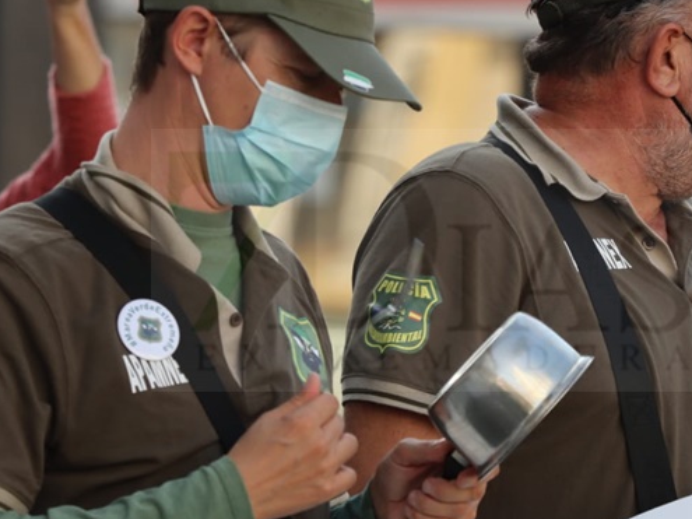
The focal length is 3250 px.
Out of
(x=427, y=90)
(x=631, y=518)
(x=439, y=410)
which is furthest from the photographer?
(x=427, y=90)

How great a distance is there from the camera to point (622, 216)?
5689mm

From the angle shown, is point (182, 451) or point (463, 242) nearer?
point (182, 451)

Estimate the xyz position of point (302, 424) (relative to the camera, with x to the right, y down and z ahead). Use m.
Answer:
(-0.06, 0.21, 4.19)

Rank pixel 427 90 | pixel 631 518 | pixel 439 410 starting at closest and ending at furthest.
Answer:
1. pixel 439 410
2. pixel 631 518
3. pixel 427 90

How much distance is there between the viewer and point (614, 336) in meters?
5.29

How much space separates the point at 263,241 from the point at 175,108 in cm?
30

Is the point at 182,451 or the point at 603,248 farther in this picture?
the point at 603,248

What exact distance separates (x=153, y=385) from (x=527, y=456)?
1121 mm

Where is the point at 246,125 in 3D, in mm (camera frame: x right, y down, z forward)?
(-146, -198, 4781)

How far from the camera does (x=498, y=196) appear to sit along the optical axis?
5.37 metres

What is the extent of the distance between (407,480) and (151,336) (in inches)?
21.1

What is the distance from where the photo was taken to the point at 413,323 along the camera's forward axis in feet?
16.9

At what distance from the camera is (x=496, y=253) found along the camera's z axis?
5.29 metres

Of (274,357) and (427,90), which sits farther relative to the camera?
(427,90)

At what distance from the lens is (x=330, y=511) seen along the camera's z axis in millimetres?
5068

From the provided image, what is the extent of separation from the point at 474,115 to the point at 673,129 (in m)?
11.2

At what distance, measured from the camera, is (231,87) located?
188 inches

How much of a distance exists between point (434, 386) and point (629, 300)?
43 centimetres

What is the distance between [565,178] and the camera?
18.4ft

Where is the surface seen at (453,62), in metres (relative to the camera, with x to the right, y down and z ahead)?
(0.58, -1.05, 17.36)

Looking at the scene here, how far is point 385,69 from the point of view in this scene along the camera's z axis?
16.0 feet

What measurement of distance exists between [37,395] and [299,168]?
812 mm
